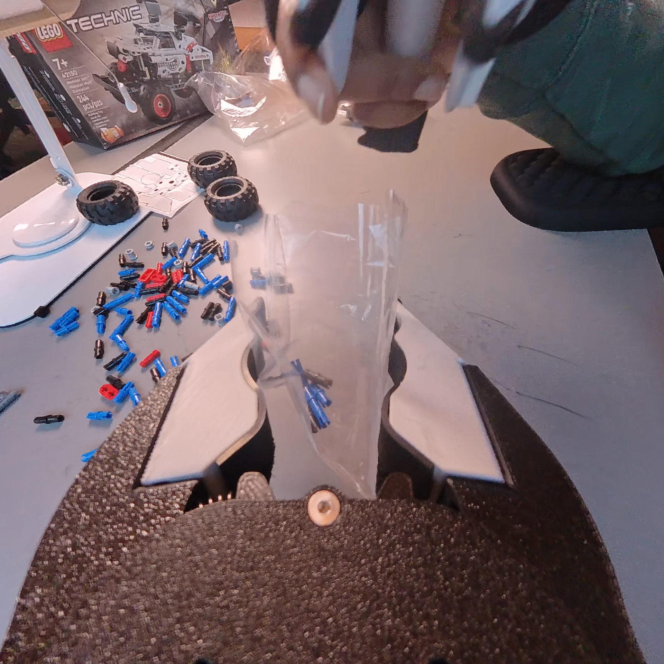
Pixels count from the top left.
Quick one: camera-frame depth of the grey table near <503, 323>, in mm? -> 211mm
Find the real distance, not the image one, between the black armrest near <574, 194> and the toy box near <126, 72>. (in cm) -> 57.1cm
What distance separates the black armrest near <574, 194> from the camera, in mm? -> 260mm
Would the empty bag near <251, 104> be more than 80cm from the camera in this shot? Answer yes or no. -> no
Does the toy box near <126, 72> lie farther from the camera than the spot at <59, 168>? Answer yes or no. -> yes
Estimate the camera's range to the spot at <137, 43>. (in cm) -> 37.4cm
